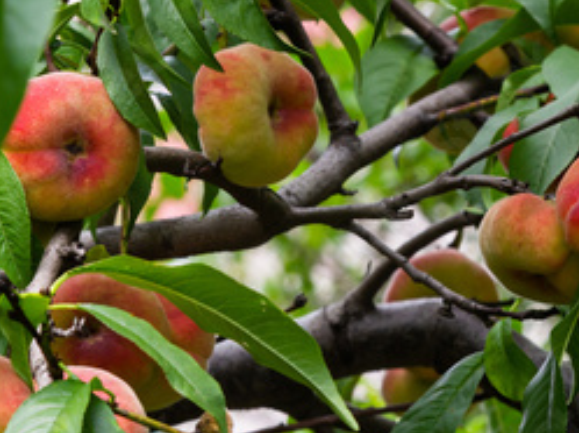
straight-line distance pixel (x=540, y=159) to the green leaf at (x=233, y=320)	8.2 inches
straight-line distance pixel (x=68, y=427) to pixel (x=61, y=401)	0.7 inches
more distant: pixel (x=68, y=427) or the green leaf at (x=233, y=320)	The green leaf at (x=233, y=320)
